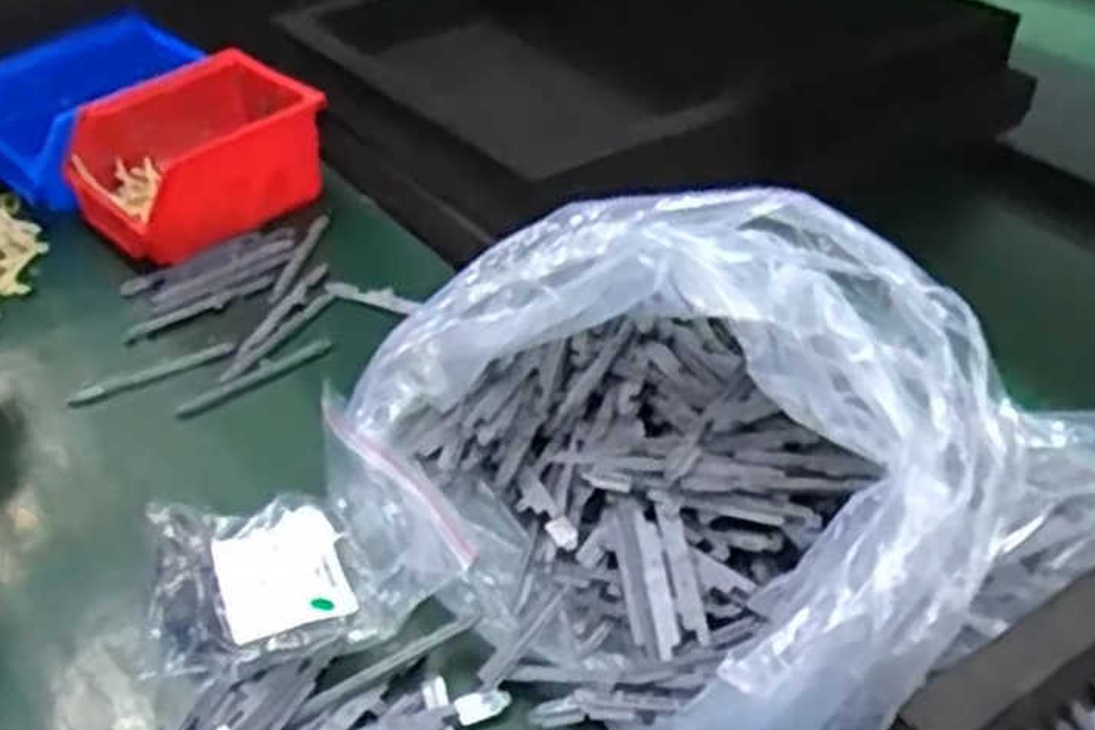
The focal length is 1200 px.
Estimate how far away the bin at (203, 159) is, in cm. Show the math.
Opposite edges: (77, 202), (326, 103)
Real size ≈ 17.1 cm
Size in the image = √((326 - 77)² + (202 - 103)²) = 268 px
Depth = focal length × real size / size in the image = 1200 × 17.1 / 268 = 76.6 cm
